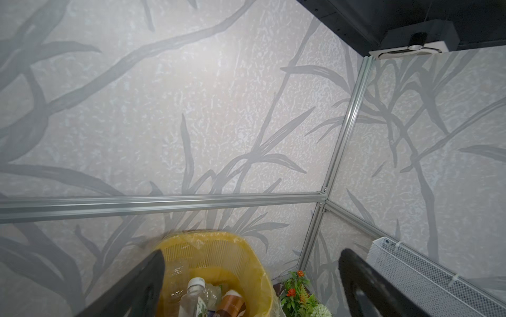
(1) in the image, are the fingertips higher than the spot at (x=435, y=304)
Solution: Yes
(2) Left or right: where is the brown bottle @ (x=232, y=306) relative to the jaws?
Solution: Left
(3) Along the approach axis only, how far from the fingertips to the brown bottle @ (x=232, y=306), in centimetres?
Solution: Roughly 16.2 centimetres
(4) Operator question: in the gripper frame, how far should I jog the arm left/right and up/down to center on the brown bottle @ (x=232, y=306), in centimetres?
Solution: Left by 4.2 centimetres / down by 38.2 centimetres
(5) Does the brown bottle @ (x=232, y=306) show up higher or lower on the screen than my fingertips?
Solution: Lower
